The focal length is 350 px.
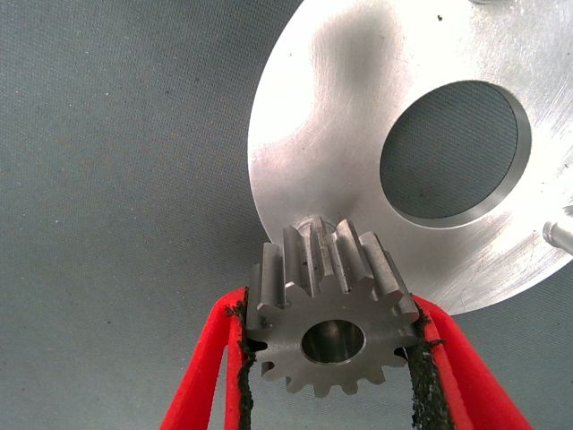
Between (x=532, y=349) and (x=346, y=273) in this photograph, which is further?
(x=532, y=349)

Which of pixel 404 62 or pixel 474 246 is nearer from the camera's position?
pixel 404 62

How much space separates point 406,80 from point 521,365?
5.98 inches

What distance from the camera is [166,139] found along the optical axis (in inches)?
4.43

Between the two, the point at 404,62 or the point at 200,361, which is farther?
the point at 404,62

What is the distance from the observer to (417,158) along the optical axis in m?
0.12

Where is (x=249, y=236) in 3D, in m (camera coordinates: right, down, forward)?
(-0.016, 0.007, 0.129)

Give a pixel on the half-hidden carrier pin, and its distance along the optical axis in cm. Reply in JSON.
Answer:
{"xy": [315, 226], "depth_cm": 9.4}

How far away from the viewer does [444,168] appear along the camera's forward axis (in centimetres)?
12.0

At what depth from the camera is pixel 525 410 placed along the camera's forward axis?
18.5 centimetres

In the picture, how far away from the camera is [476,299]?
144 millimetres

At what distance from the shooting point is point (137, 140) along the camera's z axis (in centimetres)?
11.2

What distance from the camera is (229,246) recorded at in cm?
13.1

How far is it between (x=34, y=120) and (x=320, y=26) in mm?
93

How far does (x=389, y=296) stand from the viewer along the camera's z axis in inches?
2.98

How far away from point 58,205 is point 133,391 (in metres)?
0.10

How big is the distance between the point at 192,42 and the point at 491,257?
130 millimetres

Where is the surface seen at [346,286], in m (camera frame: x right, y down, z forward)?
(0.012, 0.015, 0.076)
